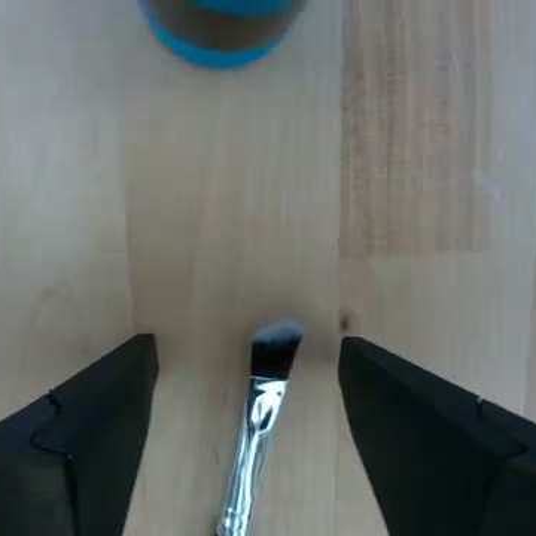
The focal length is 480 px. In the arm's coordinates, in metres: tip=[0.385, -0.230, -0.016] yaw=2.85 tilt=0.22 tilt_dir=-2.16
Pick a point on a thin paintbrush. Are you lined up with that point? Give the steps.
Thin paintbrush: pixel (270, 365)
Going straight down, the gripper lands at: (245, 356)
Gap right in the picture ≈ 0.003 m
Gap up in the picture ≈ 0.002 m
Picture right, in the arm's axes = (cos(yaw), sin(yaw)) = (cos(2.85), sin(2.85)) = (-0.958, 0.287)
Picture up, in the arm's axes = (-sin(yaw), cos(yaw)) = (-0.287, -0.958)
Move = gap right · picture right + gap up · picture up = 0.003 · (-0.958, 0.287) + 0.002 · (-0.287, -0.958) = (-0.003, -0.001) m
New position = tip + move = (0.385, -0.230) + (-0.003, -0.001) = (0.382, -0.231) m
Length of the move = √((-0.003)² + (-0.001)²) = 0.003 m
Lined up (within 0.02 m)? 0.003 < 0.02, so yes
